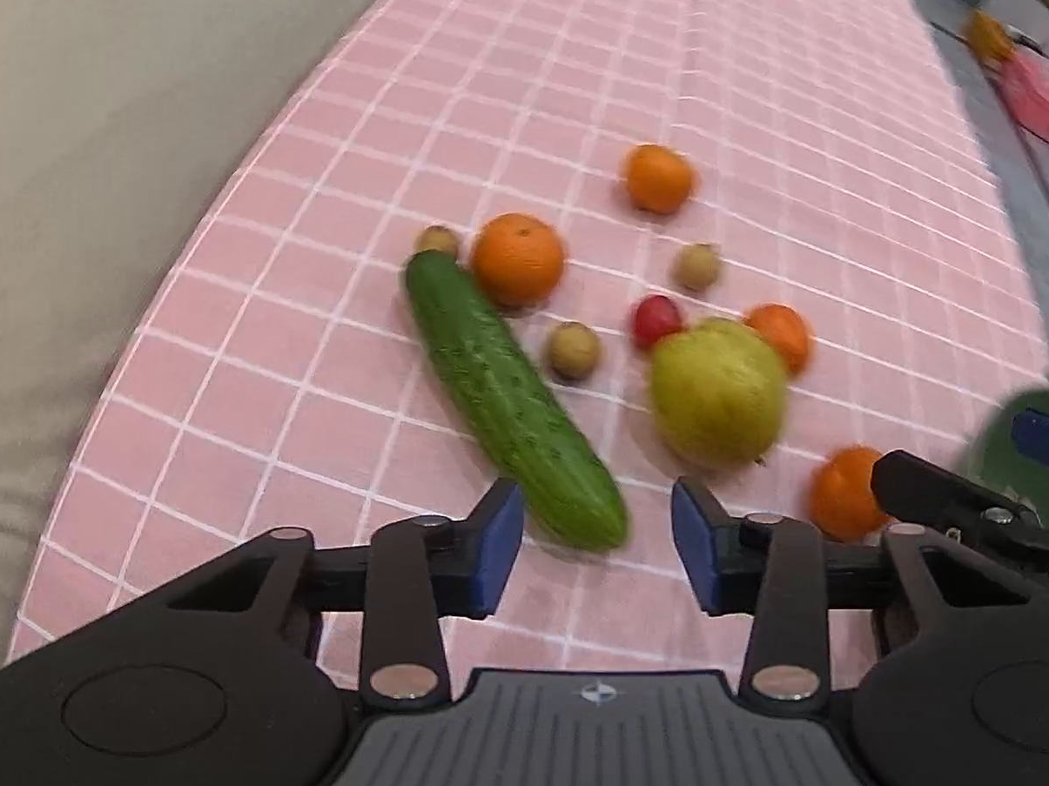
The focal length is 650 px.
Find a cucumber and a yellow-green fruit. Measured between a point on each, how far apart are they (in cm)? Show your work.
Cucumber: pixel (508, 407), depth ≈ 25.4 cm
Yellow-green fruit: pixel (716, 379), depth ≈ 26.3 cm
Offset across the image ≈ 8.4 cm
Depth offset = 26.3 - 25.4 = 0.9 cm
Total distance = sqrt(offset across the image^2 + depth offset^2) = sqrt(8.4^2 + 0.9^2) = 8.4 cm
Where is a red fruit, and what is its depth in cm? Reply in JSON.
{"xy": [654, 317], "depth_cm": 31.6}
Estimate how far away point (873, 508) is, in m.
0.275
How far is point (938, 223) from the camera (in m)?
0.477
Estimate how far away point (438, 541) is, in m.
0.105
